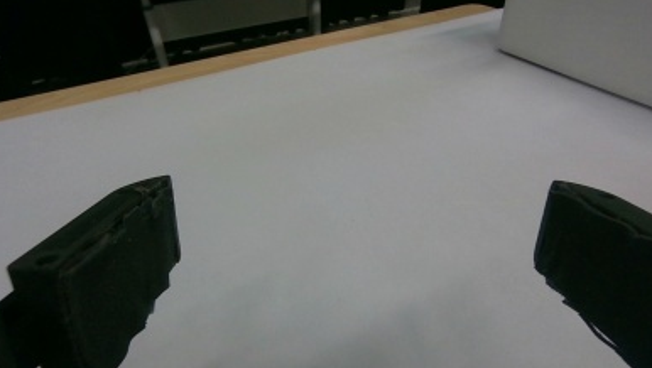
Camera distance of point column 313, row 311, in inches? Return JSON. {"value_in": 7.0}
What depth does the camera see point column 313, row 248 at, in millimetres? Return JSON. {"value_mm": 206}
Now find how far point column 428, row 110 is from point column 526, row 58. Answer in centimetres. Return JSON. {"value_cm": 16.7}
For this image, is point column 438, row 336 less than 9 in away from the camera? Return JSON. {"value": true}
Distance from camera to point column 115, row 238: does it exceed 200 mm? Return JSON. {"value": false}
